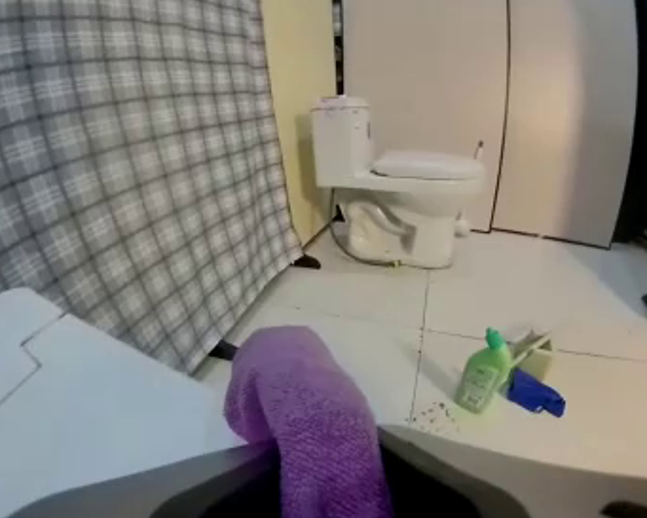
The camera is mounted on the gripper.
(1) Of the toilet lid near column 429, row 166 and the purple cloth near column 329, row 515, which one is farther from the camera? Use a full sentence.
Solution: Between the toilet lid near column 429, row 166 and the purple cloth near column 329, row 515, the one that lies farther from the camera is the toilet lid.
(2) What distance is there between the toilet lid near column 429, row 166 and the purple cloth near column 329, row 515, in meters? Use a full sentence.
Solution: The 3D distance between the toilet lid near column 429, row 166 and the purple cloth near column 329, row 515 comes to 1.06m.
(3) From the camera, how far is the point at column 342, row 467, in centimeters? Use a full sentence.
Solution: Along the camera's viewing axis, the point at column 342, row 467 is 7cm out.
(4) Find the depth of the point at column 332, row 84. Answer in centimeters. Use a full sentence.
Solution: Seen from the camera, the point at column 332, row 84 lies at a depth of 143cm.
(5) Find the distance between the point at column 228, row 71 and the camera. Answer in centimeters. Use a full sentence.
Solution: The estimated depth of the point at column 228, row 71 from the camera is 71cm.
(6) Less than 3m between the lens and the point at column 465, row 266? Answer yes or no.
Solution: yes
